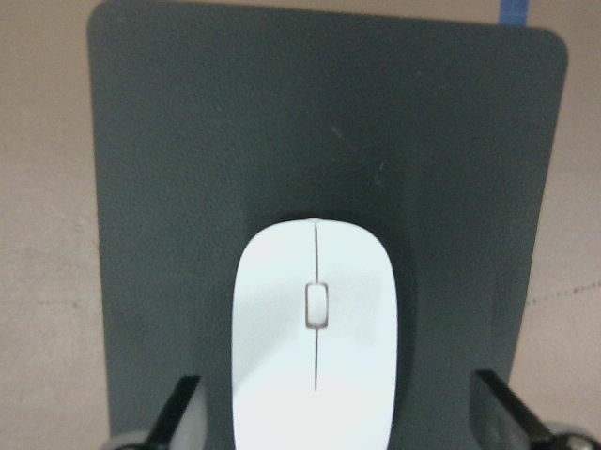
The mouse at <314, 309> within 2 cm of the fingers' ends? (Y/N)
N.

